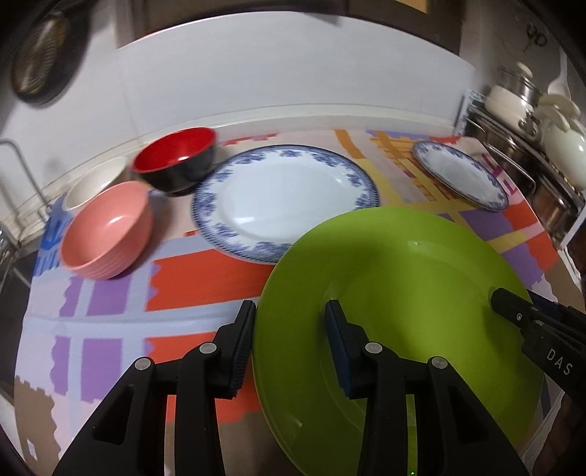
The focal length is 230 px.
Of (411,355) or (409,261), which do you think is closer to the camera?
(411,355)

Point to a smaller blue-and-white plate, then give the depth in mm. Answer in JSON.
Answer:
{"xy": [460, 176], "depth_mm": 305}

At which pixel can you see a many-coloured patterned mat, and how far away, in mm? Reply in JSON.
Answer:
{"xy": [190, 278], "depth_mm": 187}

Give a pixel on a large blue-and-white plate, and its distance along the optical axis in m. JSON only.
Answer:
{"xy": [282, 194], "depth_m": 0.255}

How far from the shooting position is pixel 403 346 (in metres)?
0.12

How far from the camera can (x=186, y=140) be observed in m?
0.27

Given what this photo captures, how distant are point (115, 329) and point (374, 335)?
0.708ft

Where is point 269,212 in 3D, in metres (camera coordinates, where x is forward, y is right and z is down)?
(0.236, -0.023, -0.039)

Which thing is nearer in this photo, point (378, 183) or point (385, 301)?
point (385, 301)

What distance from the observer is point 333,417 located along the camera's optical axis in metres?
0.09

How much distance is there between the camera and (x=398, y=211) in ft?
0.55

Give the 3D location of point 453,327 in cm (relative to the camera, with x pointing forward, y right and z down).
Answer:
(12.8, 12.2, 5.8)

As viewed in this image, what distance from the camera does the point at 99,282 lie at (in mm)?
181

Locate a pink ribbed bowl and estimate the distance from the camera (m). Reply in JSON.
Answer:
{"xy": [106, 231], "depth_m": 0.205}

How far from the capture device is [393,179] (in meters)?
0.28

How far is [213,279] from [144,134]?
31.4 centimetres

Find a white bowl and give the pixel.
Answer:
(92,181)

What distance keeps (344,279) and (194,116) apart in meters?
0.35

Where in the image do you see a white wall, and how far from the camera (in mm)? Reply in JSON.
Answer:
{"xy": [278, 73], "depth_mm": 284}

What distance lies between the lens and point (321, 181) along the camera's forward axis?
0.27 metres

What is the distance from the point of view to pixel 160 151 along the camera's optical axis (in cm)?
26.4

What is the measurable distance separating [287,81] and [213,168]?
196mm

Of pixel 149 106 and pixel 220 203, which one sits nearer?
pixel 220 203
